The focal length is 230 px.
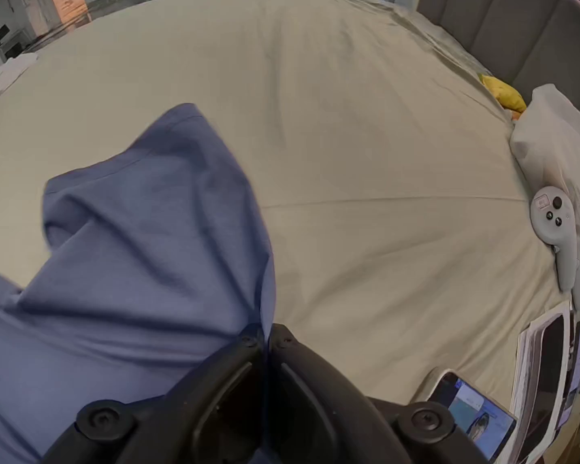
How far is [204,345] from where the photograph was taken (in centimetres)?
9.5

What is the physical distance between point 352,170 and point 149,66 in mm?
249

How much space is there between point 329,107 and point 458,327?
0.620 ft

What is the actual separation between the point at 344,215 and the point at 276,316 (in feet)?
0.229

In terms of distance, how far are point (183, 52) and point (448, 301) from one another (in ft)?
1.138

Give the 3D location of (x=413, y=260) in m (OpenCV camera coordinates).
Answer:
(0.077, 0.018, 0.131)

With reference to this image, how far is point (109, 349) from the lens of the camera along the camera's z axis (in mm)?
84

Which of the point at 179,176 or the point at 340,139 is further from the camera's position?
the point at 340,139

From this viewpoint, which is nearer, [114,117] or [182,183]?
[182,183]

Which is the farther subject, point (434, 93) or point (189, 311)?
point (434, 93)

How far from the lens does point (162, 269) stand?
4.05 inches

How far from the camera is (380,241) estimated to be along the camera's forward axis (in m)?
0.133

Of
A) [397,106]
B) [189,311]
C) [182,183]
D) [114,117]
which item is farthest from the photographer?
[397,106]

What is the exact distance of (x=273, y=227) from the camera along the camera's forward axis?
0.128 metres

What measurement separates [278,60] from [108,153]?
184 mm

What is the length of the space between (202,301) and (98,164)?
0.127 meters

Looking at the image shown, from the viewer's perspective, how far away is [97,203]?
0.347ft

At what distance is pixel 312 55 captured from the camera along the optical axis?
0.205 metres

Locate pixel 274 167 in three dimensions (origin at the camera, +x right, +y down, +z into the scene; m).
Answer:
(-0.010, -0.041, 0.143)

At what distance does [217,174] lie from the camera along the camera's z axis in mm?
126

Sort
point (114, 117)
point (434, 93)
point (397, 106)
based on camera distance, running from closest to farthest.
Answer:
point (114, 117) → point (397, 106) → point (434, 93)

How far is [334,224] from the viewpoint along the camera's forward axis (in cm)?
13.3

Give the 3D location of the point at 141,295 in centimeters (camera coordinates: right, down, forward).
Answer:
(-7.4, 3.3, 9.7)
